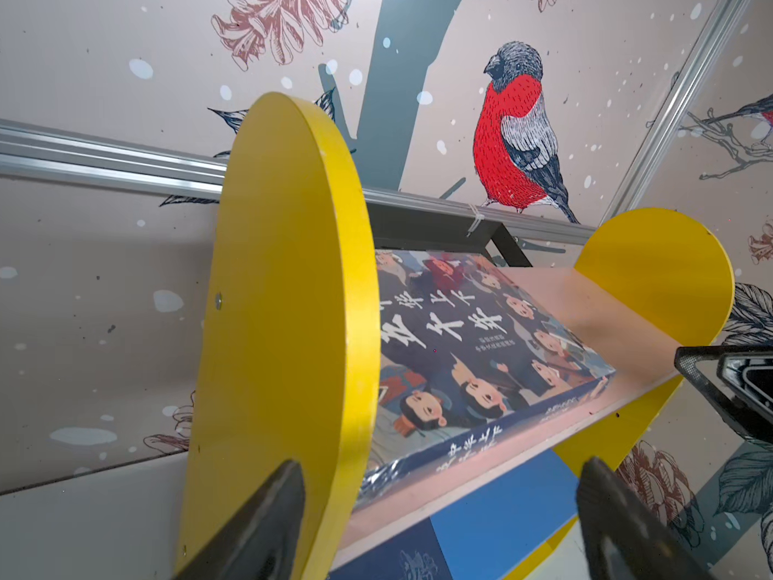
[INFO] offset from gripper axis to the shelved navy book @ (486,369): Right: 32 mm / down: 69 mm
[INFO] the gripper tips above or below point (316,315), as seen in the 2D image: Below
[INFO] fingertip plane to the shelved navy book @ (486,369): 116 mm
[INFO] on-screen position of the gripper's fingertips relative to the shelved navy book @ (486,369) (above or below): Below
